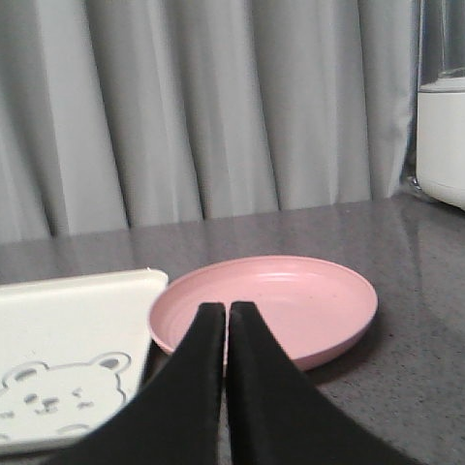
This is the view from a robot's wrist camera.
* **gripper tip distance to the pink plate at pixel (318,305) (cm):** 33.6
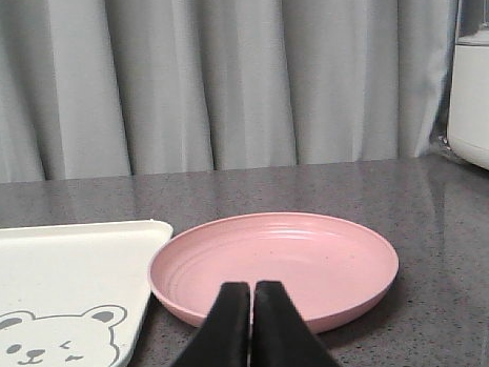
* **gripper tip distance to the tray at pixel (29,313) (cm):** 33.6
